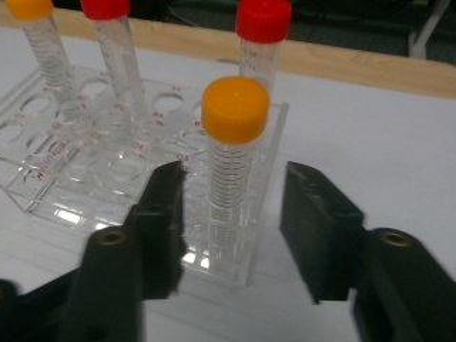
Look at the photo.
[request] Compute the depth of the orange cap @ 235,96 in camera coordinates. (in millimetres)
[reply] 93 mm
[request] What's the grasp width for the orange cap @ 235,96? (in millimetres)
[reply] 19 mm
